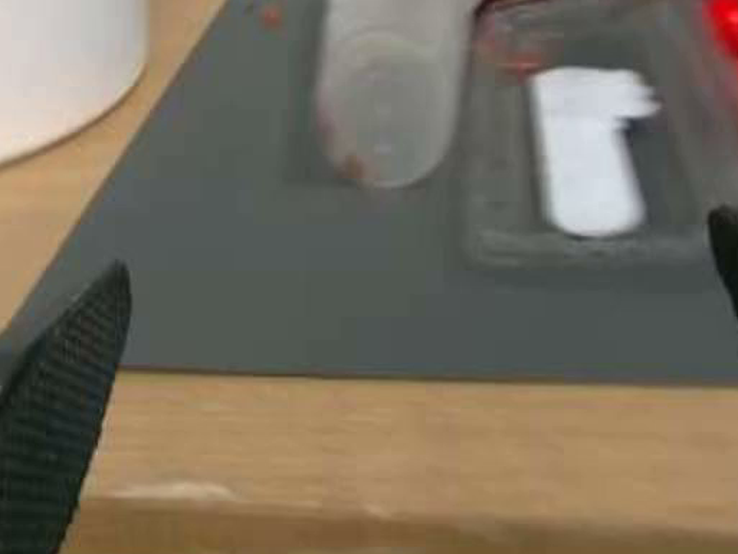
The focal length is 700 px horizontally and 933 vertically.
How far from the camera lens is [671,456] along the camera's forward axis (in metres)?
0.200

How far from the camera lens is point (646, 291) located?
0.249 metres

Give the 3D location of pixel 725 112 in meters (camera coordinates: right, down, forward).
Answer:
(0.141, -0.049, 0.281)

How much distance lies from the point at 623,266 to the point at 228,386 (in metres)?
0.143

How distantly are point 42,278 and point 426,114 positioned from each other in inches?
6.29

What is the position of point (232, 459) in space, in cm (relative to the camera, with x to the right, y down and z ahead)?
(-4.0, 3.9, 20.8)

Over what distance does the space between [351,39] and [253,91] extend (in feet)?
0.398

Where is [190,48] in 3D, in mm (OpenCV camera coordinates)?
(-115, -110, 448)

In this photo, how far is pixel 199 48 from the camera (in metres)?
0.442

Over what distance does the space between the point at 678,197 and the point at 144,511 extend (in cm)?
21.4

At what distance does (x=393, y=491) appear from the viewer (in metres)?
0.197

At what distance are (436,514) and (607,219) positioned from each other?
0.129m

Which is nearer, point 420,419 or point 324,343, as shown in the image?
point 420,419

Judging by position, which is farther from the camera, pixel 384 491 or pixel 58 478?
pixel 384 491

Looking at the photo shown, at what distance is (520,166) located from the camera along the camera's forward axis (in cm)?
31.1

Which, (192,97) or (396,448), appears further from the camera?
(192,97)

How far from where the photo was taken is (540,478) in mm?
198

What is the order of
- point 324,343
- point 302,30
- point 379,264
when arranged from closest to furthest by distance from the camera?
1. point 324,343
2. point 379,264
3. point 302,30

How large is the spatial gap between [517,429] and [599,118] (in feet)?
0.529

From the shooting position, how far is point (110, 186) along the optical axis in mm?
323

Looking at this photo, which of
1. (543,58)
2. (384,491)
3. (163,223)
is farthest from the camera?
(543,58)

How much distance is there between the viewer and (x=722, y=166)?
278 mm

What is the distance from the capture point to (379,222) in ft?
0.954
